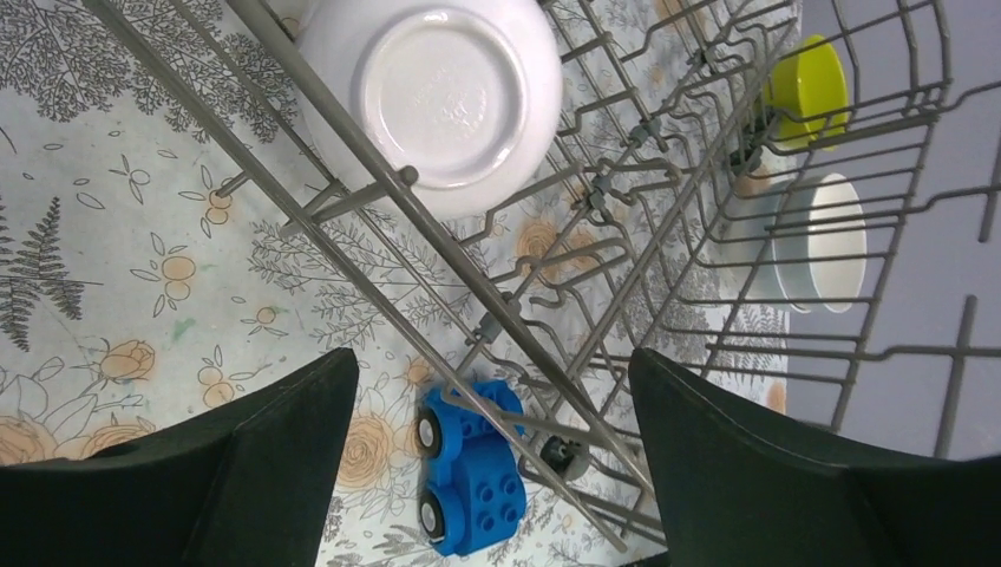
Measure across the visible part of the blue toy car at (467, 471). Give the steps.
Real size ≈ 5.0 cm
Opposite edges: (429, 472), (516, 470)
Size in the image = √((516 - 429)² + (472 - 470)²) = 87 px
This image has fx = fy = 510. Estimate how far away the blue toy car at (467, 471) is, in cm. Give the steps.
Depth = focal length × real size / size in the image = 510 × 5.0 / 87 = 29.3 cm
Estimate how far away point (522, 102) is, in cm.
18.3
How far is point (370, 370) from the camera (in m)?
0.279
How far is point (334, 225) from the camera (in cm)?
26.8
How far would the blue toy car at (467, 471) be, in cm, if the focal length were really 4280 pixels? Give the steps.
Depth = focal length × real size / size in the image = 4280 × 5.0 / 87 = 246.0 cm
